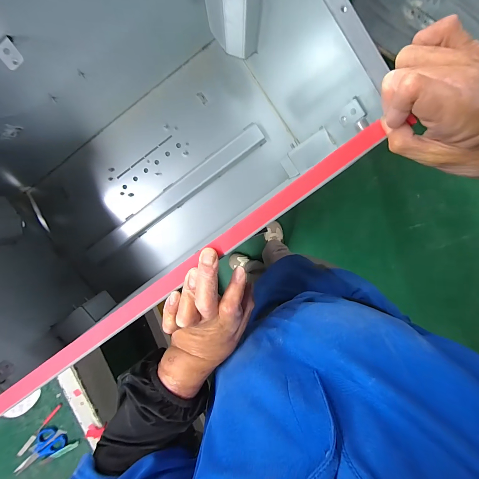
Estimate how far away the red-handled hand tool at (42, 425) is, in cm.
60.9
